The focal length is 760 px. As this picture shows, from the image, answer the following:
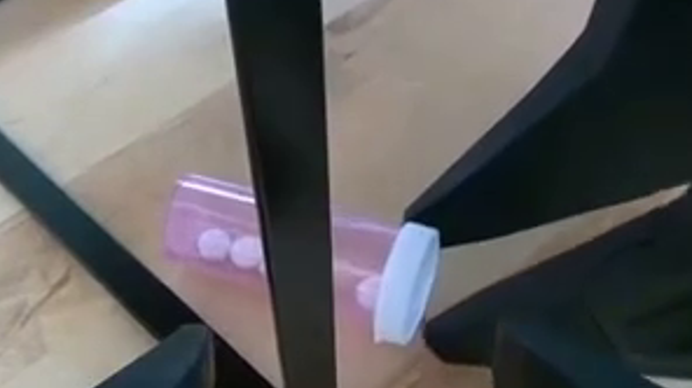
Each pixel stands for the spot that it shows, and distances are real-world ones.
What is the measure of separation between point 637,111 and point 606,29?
0.02 meters

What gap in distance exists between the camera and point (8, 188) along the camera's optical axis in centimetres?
20.3

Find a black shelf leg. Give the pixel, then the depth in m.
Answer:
(274, 125), 0.071 m

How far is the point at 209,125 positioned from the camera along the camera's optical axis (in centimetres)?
22.1

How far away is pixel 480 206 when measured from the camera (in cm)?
17.9

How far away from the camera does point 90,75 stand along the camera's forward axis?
23.5cm

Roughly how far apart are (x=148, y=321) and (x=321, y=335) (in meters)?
0.09

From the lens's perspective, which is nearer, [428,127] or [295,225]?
[295,225]

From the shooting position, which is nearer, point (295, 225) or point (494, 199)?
point (295, 225)

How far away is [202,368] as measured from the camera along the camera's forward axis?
0.298ft

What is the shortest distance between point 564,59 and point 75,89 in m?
0.14

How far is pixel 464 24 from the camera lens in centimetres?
25.3

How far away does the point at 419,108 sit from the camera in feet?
0.74

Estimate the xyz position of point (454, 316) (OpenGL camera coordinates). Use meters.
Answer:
(0.022, -0.026, -0.158)

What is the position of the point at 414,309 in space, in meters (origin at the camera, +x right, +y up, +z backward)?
(0.015, -0.026, -0.170)

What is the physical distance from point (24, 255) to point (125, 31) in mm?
95

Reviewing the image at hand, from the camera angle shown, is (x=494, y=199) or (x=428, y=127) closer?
(x=494, y=199)

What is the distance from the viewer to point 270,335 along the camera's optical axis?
175 mm
